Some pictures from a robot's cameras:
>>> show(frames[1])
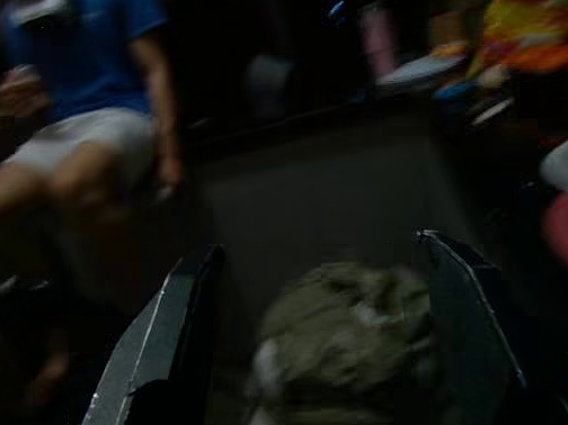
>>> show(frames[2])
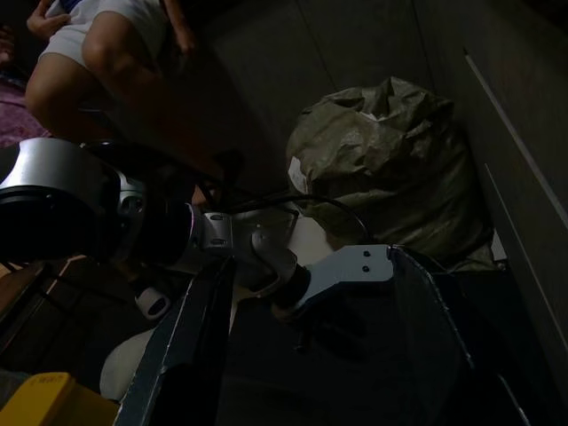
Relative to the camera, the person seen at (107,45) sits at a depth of 87cm.
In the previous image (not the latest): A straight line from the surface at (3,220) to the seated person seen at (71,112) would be 30cm long.
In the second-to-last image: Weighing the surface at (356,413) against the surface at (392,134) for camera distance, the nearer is the surface at (356,413).
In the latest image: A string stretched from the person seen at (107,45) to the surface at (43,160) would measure 79cm.
